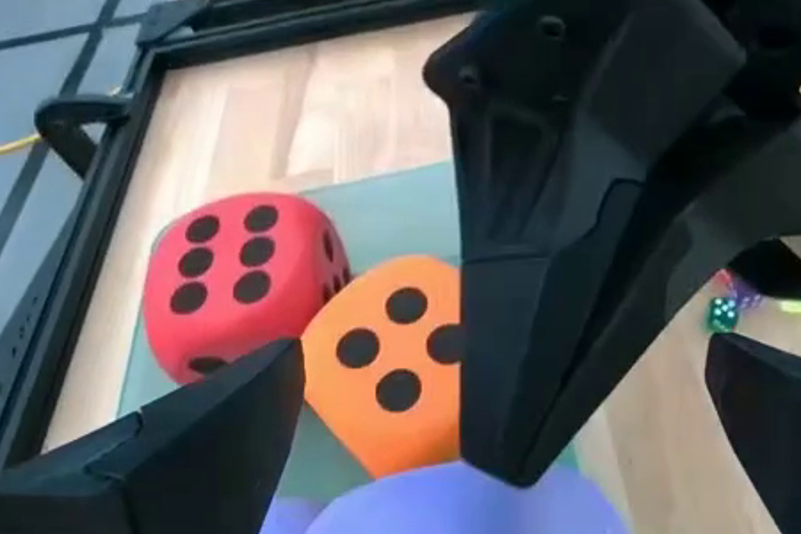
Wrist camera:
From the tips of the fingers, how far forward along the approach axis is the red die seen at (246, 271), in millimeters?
118

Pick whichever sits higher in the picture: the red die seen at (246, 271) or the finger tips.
the red die seen at (246, 271)

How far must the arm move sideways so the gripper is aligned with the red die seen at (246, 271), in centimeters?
left by 9.3

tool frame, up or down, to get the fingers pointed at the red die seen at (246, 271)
down

